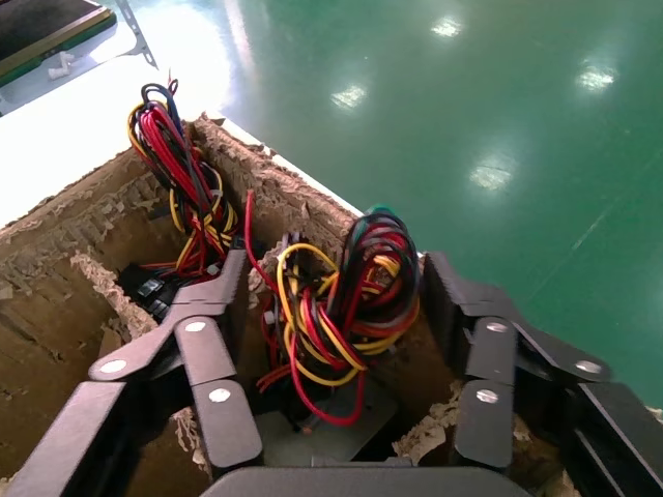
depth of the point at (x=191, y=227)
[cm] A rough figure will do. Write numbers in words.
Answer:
twenty-four centimetres
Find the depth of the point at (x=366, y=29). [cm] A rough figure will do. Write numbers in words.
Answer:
two hundred ten centimetres
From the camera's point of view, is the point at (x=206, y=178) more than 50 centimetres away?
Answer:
no
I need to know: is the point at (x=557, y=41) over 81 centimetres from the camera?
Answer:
yes
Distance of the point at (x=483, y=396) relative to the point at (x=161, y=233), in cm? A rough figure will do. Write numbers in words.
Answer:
twenty-two centimetres
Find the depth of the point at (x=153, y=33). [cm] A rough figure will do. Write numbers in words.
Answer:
two hundred forty-three centimetres
